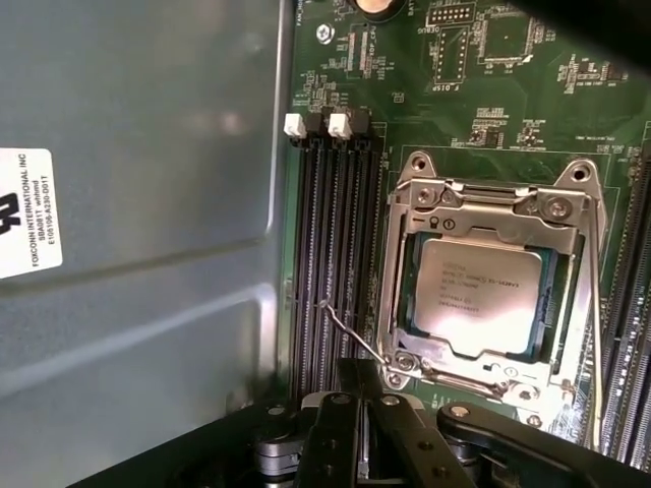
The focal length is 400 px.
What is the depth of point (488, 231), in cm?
14.5
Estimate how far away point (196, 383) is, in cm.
16.5
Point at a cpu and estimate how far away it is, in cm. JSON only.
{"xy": [478, 299], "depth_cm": 14.9}
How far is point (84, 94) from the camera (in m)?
0.10
